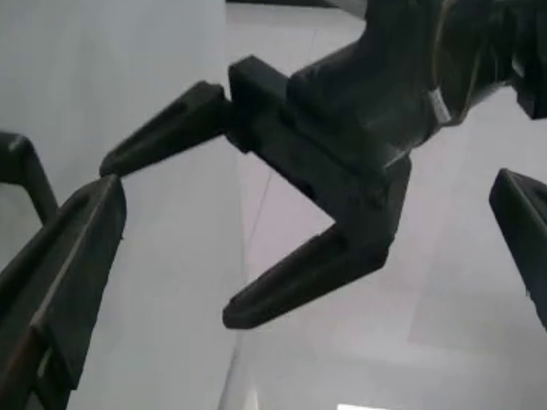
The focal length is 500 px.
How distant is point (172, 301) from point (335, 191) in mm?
325

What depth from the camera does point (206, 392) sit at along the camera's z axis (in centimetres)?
67.2

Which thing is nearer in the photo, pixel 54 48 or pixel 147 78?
pixel 54 48

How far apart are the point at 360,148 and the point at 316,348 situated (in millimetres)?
667

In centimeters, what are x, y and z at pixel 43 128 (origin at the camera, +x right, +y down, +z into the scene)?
(-11.9, -3.9, 25.7)

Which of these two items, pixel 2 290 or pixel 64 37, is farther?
pixel 64 37

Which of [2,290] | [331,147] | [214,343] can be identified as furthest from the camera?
[214,343]

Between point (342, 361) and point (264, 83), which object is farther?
point (342, 361)

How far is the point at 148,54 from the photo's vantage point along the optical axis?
0.361m

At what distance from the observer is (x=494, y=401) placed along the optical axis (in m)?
0.758

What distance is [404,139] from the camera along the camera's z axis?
215mm

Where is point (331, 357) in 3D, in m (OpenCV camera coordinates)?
(0.095, 0.251, 0.813)

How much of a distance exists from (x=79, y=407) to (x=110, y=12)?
0.859ft

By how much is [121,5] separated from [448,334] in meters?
0.739

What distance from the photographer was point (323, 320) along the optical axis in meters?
0.853

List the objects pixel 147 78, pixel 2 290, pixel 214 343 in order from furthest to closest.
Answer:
1. pixel 214 343
2. pixel 147 78
3. pixel 2 290

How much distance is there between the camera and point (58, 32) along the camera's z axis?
25.8 cm

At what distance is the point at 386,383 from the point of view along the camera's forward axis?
779mm

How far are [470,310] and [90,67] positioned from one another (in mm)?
776

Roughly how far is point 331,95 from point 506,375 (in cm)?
73.7

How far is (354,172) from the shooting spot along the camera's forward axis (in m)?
0.206

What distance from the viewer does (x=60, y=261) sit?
92 millimetres

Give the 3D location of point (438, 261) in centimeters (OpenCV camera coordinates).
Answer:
(32.1, 11.0, 96.6)
